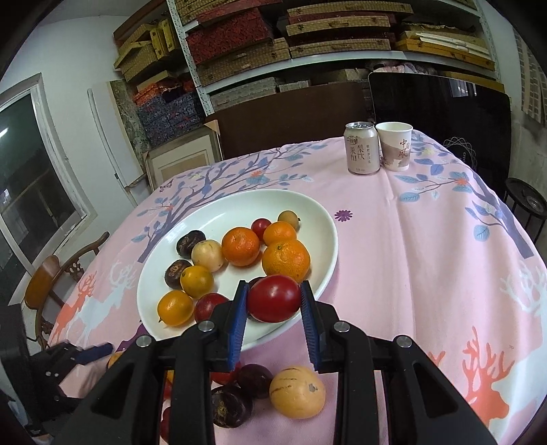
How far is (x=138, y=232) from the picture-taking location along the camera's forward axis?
1.385ft

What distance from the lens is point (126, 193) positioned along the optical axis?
119.7 centimetres

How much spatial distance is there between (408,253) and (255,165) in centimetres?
41.0

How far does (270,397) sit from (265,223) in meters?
0.191

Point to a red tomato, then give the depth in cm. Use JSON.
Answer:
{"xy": [274, 298], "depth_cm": 10.5}

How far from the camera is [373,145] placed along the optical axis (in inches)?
12.48

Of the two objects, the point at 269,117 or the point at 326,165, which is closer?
the point at 326,165

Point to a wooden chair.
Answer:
(55, 276)

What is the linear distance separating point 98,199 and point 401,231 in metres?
1.513

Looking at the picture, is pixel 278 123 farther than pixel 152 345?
Yes

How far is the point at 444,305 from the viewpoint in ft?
0.448

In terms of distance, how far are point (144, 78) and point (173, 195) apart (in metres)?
1.370

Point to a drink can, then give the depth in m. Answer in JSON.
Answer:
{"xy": [362, 147], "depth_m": 0.321}

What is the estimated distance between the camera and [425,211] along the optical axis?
0.234 metres

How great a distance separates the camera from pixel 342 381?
51mm

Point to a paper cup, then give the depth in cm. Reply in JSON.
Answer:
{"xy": [395, 145], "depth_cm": 30.6}

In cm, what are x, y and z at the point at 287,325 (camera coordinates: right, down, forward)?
(0.9, 6.8, 14.8)

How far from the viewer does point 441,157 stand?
313mm

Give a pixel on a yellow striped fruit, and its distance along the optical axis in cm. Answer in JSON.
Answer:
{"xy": [296, 392], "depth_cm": 10.7}

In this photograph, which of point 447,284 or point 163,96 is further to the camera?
point 163,96

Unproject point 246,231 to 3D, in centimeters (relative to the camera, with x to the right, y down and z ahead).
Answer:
(-3.2, -0.3, 23.7)

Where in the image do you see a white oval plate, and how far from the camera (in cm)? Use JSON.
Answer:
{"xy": [154, 291], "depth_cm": 23.7}

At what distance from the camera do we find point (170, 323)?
0.598 ft
